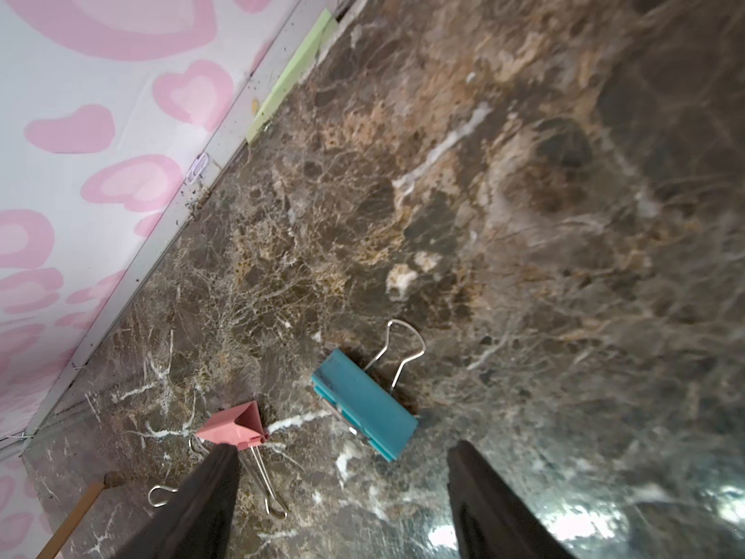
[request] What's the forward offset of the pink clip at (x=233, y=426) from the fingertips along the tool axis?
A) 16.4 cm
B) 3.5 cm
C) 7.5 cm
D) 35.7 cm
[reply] C
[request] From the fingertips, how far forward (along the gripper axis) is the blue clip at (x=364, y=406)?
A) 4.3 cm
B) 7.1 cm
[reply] A
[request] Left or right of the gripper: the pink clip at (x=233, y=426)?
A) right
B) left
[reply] B
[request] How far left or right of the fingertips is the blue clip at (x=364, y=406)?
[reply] 1.1 cm to the right
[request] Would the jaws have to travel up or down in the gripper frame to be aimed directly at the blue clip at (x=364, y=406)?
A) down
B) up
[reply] A
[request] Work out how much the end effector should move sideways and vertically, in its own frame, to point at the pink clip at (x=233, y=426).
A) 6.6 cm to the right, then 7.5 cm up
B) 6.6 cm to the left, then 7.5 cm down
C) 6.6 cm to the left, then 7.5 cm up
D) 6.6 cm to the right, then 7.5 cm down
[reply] B
